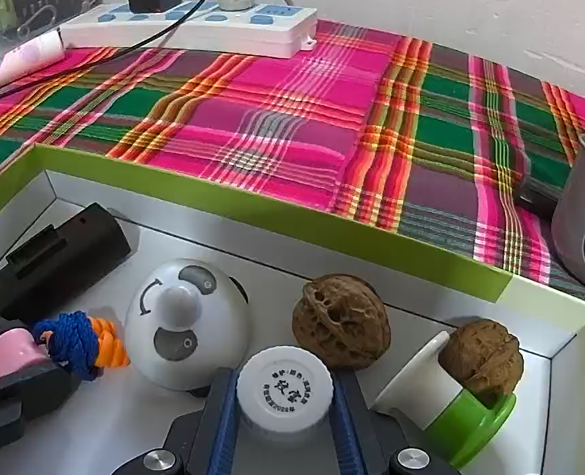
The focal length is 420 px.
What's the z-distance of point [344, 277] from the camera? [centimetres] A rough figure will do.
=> 13 cm
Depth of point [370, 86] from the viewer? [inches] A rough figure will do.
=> 11 in
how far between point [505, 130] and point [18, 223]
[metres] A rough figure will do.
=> 0.29 m
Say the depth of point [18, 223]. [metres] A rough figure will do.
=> 0.16 m
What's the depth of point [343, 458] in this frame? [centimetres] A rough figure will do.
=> 9 cm
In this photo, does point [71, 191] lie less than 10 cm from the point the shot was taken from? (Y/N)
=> N
